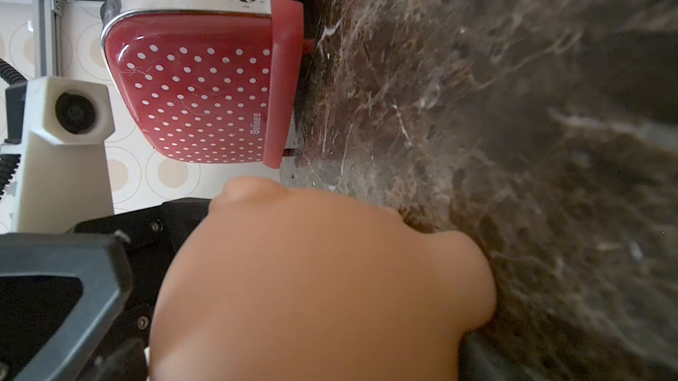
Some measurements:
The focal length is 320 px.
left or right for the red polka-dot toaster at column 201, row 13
Left.

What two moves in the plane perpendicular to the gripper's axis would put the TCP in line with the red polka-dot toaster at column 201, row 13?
Left: 8.6 cm, up: 7.9 cm.

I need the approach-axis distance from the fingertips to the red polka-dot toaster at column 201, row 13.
22.7 cm.

